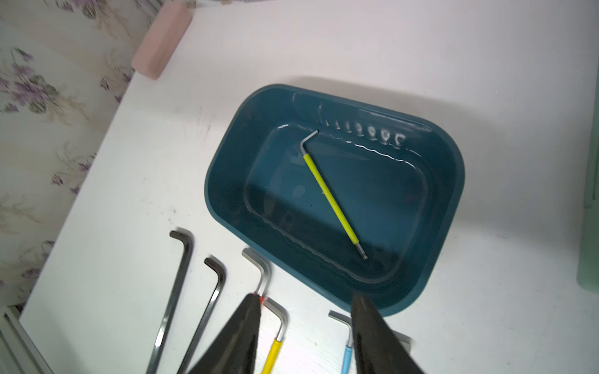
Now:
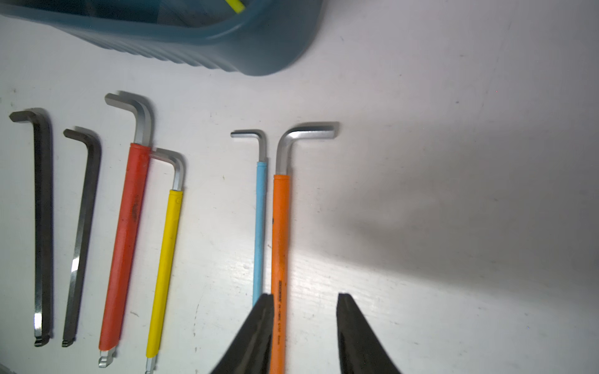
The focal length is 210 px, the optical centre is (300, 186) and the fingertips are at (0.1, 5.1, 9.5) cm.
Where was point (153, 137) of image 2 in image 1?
[267, 289]
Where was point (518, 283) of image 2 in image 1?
out of view
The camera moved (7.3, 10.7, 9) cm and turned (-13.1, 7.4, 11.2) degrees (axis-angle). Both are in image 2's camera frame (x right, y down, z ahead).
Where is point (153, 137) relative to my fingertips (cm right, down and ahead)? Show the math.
In image 1: (267, 289)
Lens distortion: small, but non-square pixels can throw off triangulation
Depth: about 18.6 cm
Right of the camera: about -13.0 cm
Down from the camera: about -4.0 cm
Offset = (right, down, depth) - fingertips = (-13.0, -4.0, 18.6) - (0.1, 5.1, 9.5) = (-13.1, -9.1, 9.1) cm
Between the fingers? no
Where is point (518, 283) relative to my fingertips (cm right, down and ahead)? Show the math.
In image 1: out of view, so can't triangulate
Depth: about 12.3 cm
Right of the camera: about 12.8 cm
Down from the camera: about 5.3 cm
Offset = (right, down, depth) - fingertips = (12.8, 5.3, 12.3) - (0.1, 5.1, 9.5) = (12.7, 0.2, 2.8) cm
Between the fingers? no
